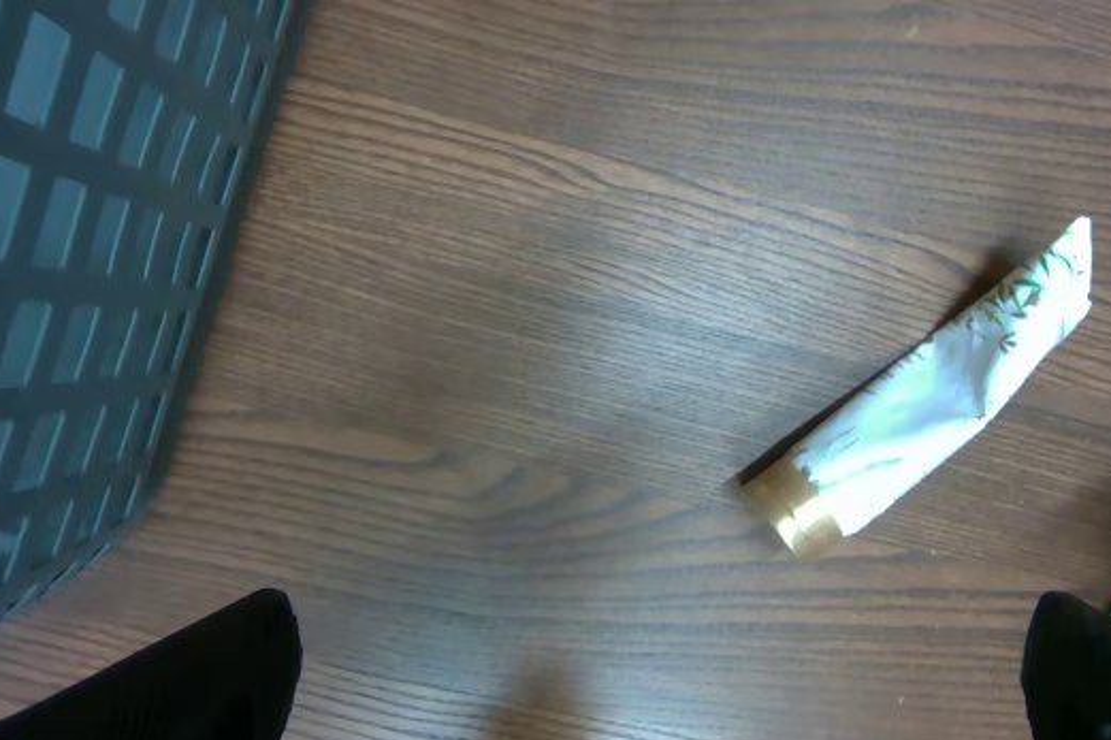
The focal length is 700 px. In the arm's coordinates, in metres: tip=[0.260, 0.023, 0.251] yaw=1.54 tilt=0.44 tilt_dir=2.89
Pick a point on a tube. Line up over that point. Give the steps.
Tube: pixel (915, 414)
Where the gripper would land: (595, 438)
Offset right in the picture ≈ 0.155 m
Offset up in the picture ≈ 0.016 m
Picture right, in the arm's axes = (cos(yaw), sin(yaw)) = (cos(1.54), sin(1.54)) = (0.031, 1.000)
Picture up, in the arm's axes = (-sin(yaw), cos(yaw)) = (-1.000, 0.031)
Move = offset right × picture right + offset up × picture up = 0.155 × (0.031, 1.000) + 0.016 × (-1.000, 0.031) = (-0.011, 0.155) m
New position = tip + move = (0.260, 0.023) + (-0.011, 0.155) = (0.249, 0.178) m
Length of the move = √((-0.011)² + 0.155²) = 0.155 m
Already lined up (within 0.02 m)? 0.155 ≥ 0.02, so no
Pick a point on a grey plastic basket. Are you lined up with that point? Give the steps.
Grey plastic basket: pixel (124, 88)
Where the gripper would land: (595, 438)
Offset right in the picture ≈ -0.152 m
Offset up in the picture ≈ 0.122 m
Picture right, in the arm's axes = (cos(yaw), sin(yaw)) = (cos(1.54), sin(1.54)) = (0.031, 1.000)
Picture up, in the arm's axes = (-sin(yaw), cos(yaw)) = (-1.000, 0.031)
Move = offset right × picture right + offset up × picture up = -0.152 × (0.031, 1.000) + 0.122 × (-1.000, 0.031) = (-0.127, -0.148) m
New position = tip + move = (0.260, 0.023) + (-0.127, -0.148) = (0.133, -0.125) m
Length of the move = √((-0.127)² + (-0.148)²) = 0.195 m
Lined up (within 0.02 m)? 0.195 ≥ 0.02, so no
